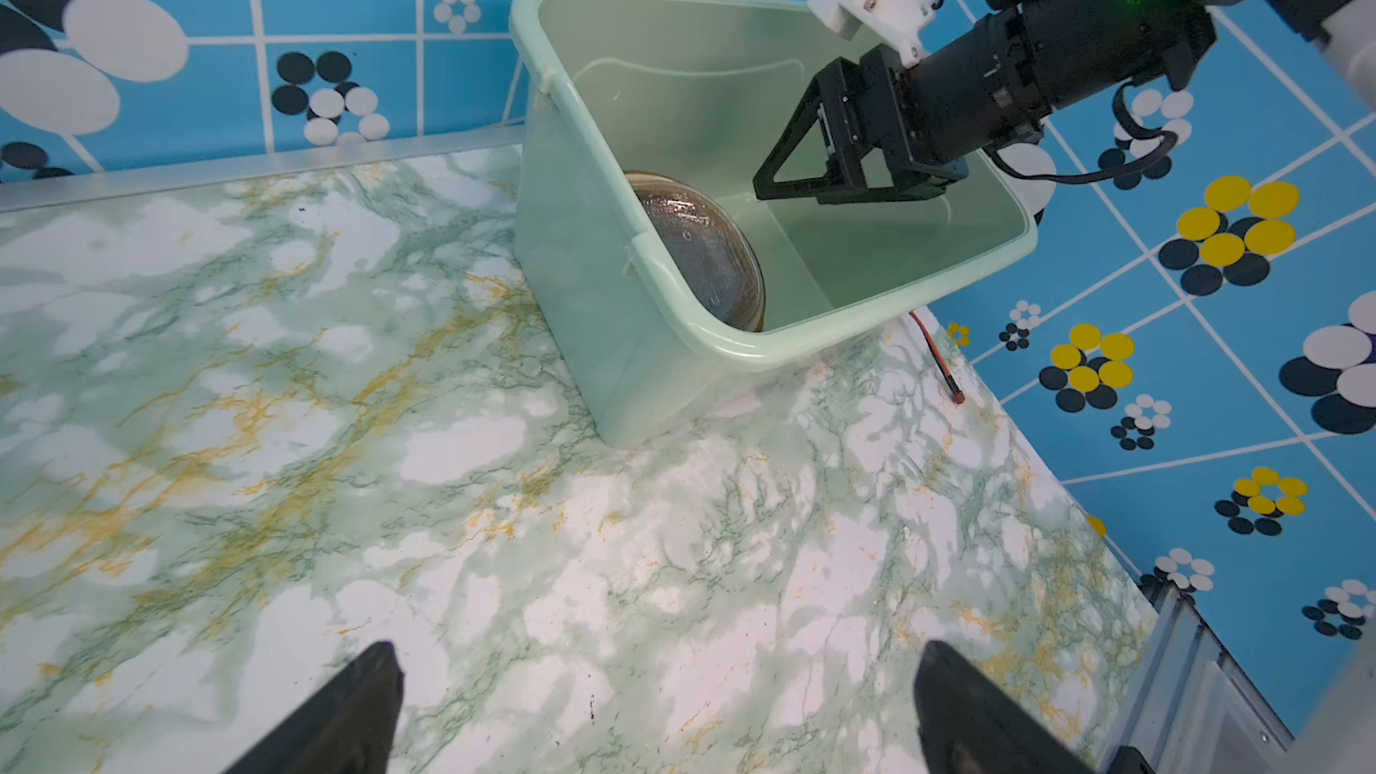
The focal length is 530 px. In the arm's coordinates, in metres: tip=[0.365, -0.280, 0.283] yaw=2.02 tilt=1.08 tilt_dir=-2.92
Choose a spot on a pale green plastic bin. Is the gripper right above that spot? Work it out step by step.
Pale green plastic bin: pixel (666, 74)
Spot straight below the gripper: (473, 712)
Error right in the image ≈ 0.059 m
Error up in the image ≈ 0.380 m
Image right, in the arm's axes = (cos(yaw), sin(yaw)) = (cos(2.02), sin(2.02)) = (-0.434, 0.901)
Image up, in the arm's axes = (-sin(yaw), cos(yaw)) = (-0.901, -0.434)
Move = error right × image right + error up × image up = 0.059 × (-0.434, 0.901) + 0.380 × (-0.901, -0.434) = (-0.368, -0.112) m
Goal = tip + move = (0.365, -0.280) + (-0.368, -0.112) = (-0.003, -0.392) m
Distance to move = √((-0.368)² + (-0.112)²) = 0.385 m
Lined up (within 0.02 m)? 0.385 ≥ 0.02, so no
